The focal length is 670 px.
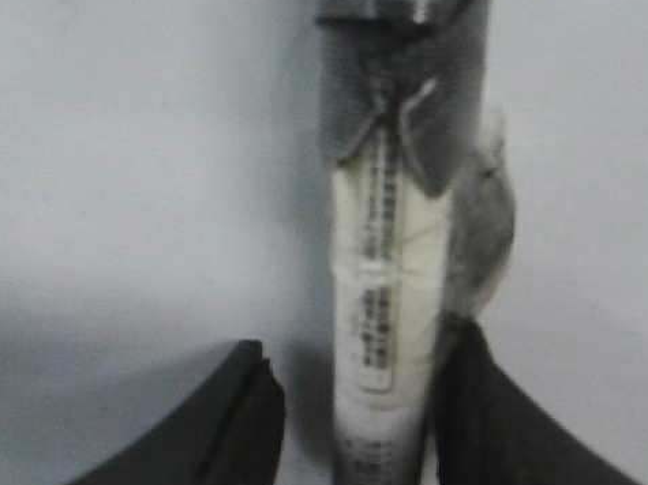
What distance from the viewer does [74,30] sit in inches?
4.41

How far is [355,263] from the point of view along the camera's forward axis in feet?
0.302

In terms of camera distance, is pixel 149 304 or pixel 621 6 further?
pixel 149 304

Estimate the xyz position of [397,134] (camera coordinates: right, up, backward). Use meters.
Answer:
(0.009, 0.013, -0.082)

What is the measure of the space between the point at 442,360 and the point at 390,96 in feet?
0.151

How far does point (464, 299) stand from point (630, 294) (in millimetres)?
31

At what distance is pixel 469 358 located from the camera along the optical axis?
0.103 metres

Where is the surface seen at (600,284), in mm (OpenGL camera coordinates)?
(47, -7, -113)

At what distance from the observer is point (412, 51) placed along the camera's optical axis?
0.076 m

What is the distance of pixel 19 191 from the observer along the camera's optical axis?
0.125m

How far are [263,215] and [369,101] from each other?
43 millimetres

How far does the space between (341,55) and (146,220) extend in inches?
2.25

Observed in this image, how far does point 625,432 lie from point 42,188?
0.380ft

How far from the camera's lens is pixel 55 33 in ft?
0.370

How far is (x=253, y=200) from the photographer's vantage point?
0.388 ft

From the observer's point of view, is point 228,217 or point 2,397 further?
point 2,397

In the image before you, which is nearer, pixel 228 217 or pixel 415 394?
pixel 415 394

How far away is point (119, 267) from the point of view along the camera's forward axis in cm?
12.8

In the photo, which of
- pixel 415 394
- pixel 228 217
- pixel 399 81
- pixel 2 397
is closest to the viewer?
pixel 399 81

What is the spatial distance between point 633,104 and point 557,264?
0.029 m

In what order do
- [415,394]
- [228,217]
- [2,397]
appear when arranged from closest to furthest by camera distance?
[415,394] < [228,217] < [2,397]

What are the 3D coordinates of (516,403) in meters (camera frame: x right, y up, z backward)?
(0.026, -0.022, -0.091)

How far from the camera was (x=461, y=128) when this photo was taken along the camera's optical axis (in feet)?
0.275
